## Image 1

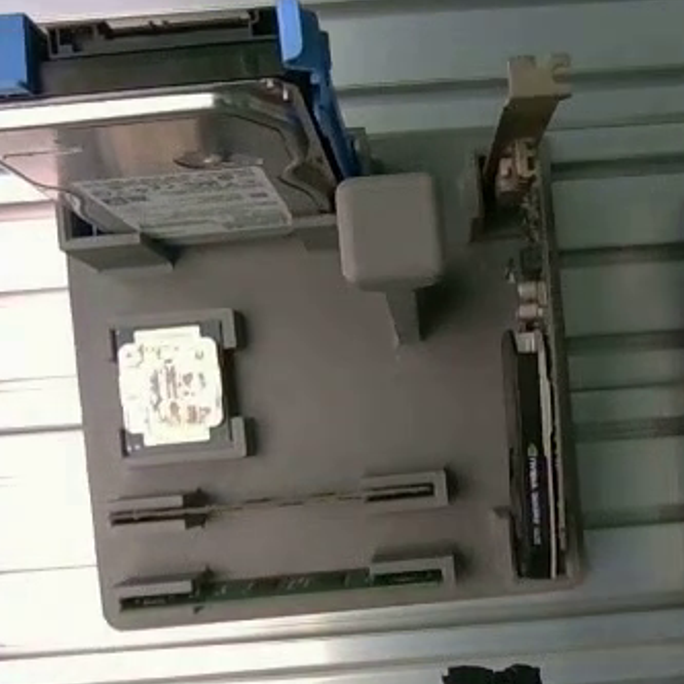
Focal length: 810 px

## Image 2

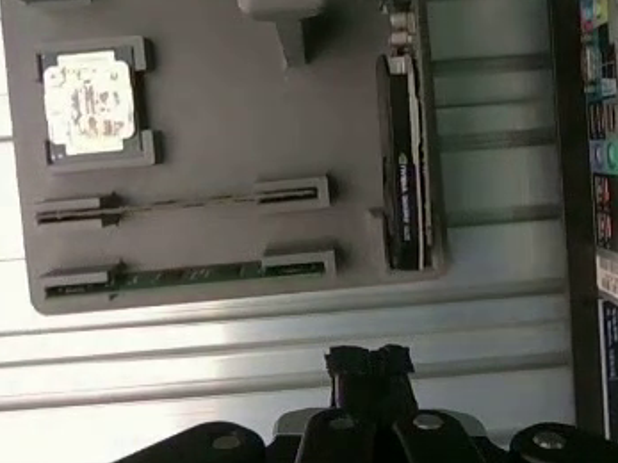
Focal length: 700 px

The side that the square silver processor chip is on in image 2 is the left.
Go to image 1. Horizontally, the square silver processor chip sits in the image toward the left.
